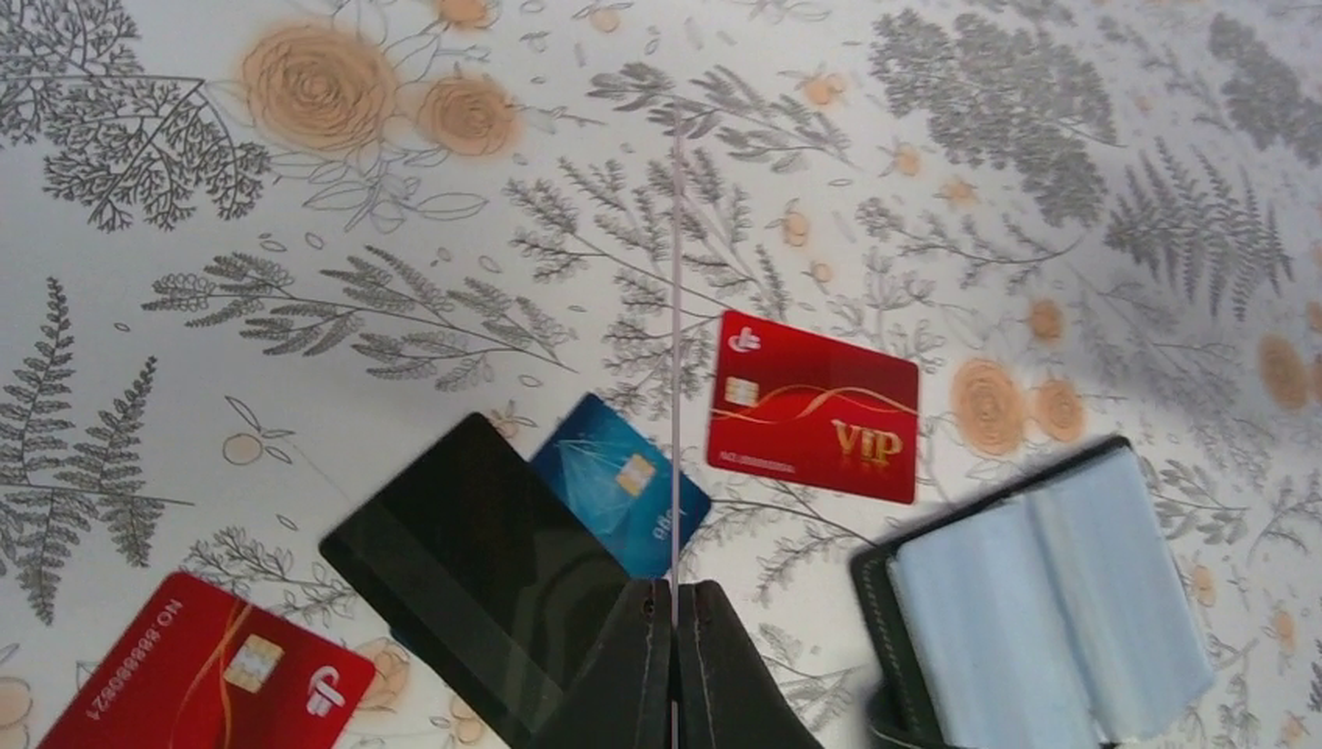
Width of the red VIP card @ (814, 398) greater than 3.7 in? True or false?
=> False.
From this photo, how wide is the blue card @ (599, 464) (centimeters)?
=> 3.2 cm.
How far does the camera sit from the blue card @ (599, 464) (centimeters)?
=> 20.2 cm.
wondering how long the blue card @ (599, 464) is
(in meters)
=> 0.048 m.
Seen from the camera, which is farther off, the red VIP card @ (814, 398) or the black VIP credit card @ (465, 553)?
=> The red VIP card.
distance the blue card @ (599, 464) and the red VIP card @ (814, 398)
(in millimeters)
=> 82 mm.
